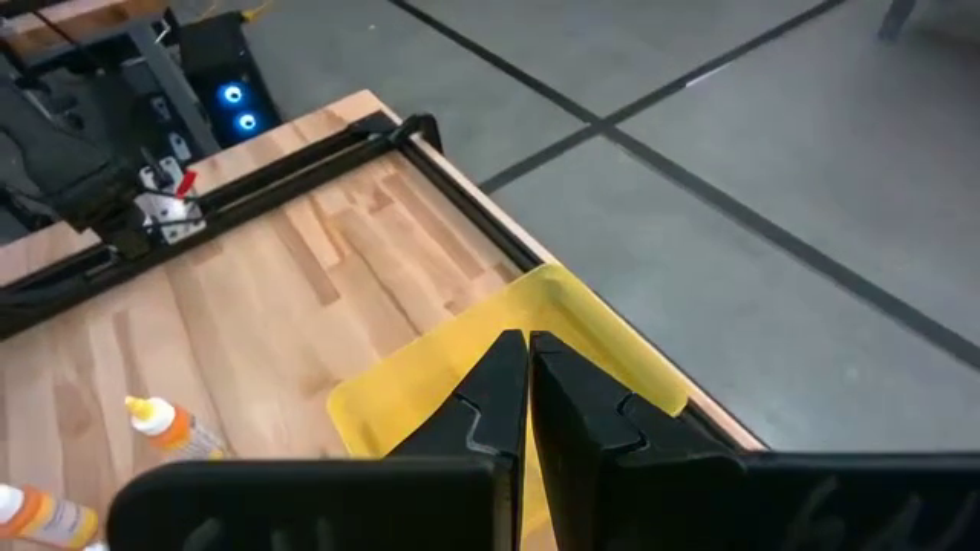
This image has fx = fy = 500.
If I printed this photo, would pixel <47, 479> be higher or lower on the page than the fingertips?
lower
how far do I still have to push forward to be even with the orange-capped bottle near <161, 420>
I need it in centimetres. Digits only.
23.6
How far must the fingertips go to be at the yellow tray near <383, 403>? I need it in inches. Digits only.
15.7
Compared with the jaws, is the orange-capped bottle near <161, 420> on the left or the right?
left
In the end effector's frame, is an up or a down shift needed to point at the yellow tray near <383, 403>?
down
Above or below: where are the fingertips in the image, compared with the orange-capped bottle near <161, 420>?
above
